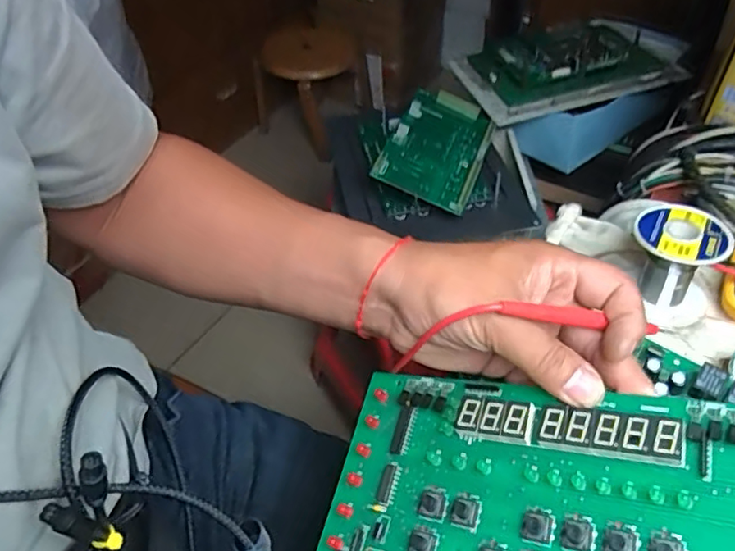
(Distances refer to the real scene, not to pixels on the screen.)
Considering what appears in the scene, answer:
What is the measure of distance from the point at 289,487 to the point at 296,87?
4.010 feet

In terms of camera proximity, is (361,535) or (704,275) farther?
(704,275)

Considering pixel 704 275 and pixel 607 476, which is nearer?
pixel 607 476

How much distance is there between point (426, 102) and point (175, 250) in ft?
1.660

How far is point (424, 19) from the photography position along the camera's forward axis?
1555 mm

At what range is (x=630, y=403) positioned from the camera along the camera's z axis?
0.878ft

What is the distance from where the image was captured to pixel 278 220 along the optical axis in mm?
341

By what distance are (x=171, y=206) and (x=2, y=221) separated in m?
0.111

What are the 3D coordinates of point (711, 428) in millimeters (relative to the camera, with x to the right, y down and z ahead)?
(150, 67, 242)

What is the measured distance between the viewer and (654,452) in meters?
0.244

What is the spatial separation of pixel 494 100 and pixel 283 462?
0.601 metres

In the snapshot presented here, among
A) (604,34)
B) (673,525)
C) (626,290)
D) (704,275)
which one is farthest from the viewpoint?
(604,34)

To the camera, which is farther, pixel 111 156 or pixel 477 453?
pixel 111 156

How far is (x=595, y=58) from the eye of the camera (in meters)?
0.821

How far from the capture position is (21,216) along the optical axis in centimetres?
26.9

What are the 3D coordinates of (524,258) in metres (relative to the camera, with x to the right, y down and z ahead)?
(0.080, -0.009, 0.288)

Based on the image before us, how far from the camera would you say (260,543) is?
345 mm

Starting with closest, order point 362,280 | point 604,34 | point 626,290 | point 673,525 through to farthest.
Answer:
point 673,525 → point 626,290 → point 362,280 → point 604,34

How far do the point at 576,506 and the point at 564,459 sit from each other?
0.022m

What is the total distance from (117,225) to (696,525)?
0.352 m

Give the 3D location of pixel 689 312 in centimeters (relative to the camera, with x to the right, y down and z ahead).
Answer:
(23.9, 2.8, 41.2)

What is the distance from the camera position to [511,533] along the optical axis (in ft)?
0.868

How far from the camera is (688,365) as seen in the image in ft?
1.118
